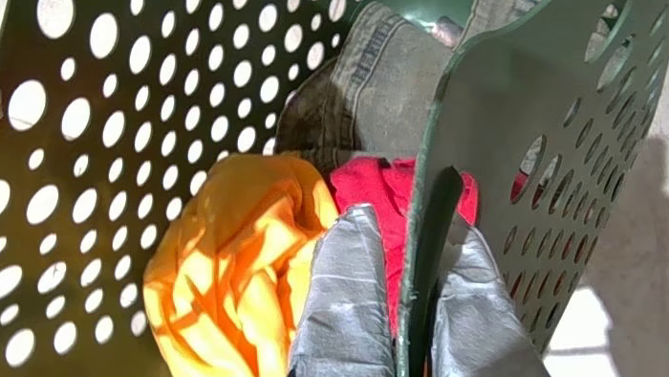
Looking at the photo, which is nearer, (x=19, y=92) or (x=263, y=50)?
(x=19, y=92)

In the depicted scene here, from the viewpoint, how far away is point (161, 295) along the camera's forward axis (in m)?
0.282

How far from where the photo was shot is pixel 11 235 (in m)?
0.221

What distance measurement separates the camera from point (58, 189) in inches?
9.30

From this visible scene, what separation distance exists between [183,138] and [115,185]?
0.048 meters

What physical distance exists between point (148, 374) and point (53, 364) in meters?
0.055

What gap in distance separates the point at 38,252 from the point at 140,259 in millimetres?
60

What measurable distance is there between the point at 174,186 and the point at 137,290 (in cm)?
5.3

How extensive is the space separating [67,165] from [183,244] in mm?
73

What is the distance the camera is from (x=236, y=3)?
12.03 inches

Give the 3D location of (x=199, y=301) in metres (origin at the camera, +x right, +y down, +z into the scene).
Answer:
(-0.064, 0.054, 0.291)

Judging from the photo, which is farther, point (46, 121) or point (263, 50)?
point (263, 50)

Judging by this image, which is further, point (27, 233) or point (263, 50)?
point (263, 50)

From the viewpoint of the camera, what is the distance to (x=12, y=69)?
0.684ft

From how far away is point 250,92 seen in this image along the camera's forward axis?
0.345m

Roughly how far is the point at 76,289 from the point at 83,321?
0.015m

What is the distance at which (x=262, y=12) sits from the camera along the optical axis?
0.326 meters

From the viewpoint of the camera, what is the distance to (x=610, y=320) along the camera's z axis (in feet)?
2.346

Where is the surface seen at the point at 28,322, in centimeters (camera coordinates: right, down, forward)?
(-11.8, 5.2, 23.4)

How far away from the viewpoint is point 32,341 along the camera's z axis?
237mm

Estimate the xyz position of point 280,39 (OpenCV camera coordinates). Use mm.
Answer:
(-30, -83, 354)
